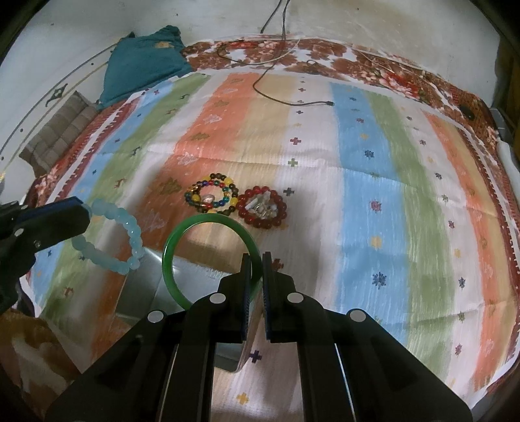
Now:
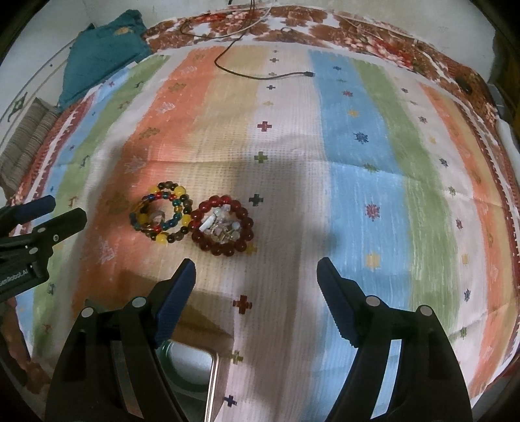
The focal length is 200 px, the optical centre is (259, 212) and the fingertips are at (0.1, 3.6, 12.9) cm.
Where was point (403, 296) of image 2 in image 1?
[402, 274]
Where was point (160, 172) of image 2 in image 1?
[211, 166]
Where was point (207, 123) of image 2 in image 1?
[249, 135]
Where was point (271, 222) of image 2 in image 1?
[299, 208]
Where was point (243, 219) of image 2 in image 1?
[279, 203]
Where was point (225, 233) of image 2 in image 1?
[266, 211]
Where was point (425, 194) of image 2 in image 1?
[420, 198]
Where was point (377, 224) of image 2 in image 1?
[379, 216]
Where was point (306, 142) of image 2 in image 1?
[327, 155]
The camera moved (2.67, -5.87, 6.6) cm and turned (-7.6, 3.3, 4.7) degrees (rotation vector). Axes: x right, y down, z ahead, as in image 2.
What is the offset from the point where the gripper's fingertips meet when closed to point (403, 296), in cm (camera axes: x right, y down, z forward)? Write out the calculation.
In image 1: (402, 274)
Lens distortion: too large to triangulate
Depth by eye ≈ 17.1 cm
Right of the camera ≈ 16.6 cm
Down from the camera ≈ 9.7 cm
From the fingertips = (right, down, depth) - fingertips = (16.6, 9.7, 17.1) - (0.1, 3.6, 12.9) = (16.5, 6.1, 4.2) cm
Between the fingers? no
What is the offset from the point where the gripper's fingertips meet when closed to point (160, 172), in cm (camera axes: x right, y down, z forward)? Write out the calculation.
In image 1: (211, 166)
Lens distortion: too large to triangulate
Depth by eye ≈ 24.7 cm
Right of the camera ≈ -13.5 cm
Down from the camera ≈ -5.5 cm
From the fingertips = (right, down, depth) - fingertips = (-13.5, -5.5, 24.7) - (0.1, 3.6, 12.9) = (-13.6, -9.1, 11.8) cm
Between the fingers? no
